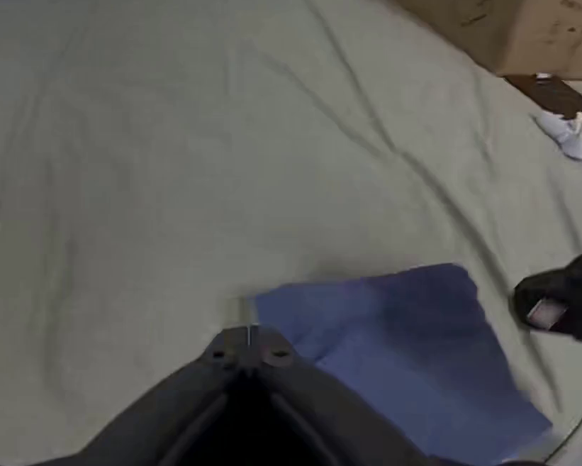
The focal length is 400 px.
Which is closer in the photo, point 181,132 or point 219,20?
point 181,132

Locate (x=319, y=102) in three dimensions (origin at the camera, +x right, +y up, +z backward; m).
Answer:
(0.044, 0.190, -0.572)

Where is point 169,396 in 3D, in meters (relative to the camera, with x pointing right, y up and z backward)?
(-0.026, -0.037, -0.083)

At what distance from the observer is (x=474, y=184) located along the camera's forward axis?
51.6 centimetres

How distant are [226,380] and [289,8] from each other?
914 millimetres

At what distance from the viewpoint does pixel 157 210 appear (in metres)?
0.399

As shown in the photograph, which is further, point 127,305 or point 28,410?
point 127,305

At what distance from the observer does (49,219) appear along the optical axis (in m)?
0.363

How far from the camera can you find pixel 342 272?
39.3 centimetres

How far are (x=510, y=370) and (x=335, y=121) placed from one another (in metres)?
0.384

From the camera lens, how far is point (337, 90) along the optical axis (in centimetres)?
60.5

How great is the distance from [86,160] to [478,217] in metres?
0.480

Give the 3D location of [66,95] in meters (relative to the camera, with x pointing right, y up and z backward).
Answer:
(-0.321, 0.190, -0.492)

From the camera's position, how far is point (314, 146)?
19.87 inches

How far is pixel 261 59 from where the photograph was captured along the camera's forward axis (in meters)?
0.632

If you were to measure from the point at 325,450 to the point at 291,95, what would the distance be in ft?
1.829

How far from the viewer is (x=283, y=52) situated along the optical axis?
2.177ft

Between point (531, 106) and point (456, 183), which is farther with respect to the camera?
point (531, 106)

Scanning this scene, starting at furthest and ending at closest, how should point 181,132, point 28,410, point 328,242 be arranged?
point 181,132 → point 328,242 → point 28,410

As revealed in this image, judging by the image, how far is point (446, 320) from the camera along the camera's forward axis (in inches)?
14.24

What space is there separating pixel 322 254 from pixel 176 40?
49.1 cm

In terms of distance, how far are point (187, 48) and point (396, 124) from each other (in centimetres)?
37.4

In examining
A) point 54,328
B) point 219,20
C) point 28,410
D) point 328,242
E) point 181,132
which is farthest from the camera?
point 219,20
